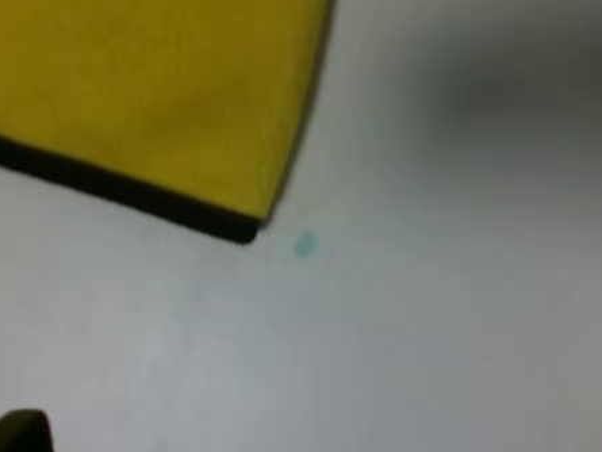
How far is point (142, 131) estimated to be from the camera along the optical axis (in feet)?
0.836

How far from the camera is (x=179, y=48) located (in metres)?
0.248

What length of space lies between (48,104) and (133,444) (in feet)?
0.371

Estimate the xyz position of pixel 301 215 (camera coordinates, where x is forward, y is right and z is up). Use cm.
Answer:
(26.2, 0.0, 0.3)

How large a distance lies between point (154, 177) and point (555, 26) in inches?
5.09

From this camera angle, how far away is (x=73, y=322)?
270mm

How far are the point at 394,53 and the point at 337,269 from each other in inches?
2.73

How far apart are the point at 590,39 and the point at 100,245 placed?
16.3 centimetres

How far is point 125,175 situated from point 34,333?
0.062 metres

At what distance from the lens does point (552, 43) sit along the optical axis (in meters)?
0.248

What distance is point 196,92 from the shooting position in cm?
25.0

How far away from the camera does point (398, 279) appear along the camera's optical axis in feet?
0.850

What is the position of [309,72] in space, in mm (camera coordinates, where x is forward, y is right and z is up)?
(254, 2, 47)

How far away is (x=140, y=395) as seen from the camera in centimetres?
27.0

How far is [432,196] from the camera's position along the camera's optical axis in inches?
10.09

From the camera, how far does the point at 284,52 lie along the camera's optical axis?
0.248 meters

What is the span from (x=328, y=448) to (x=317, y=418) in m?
0.010

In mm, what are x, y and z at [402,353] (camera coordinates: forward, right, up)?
(260, 32, -41)
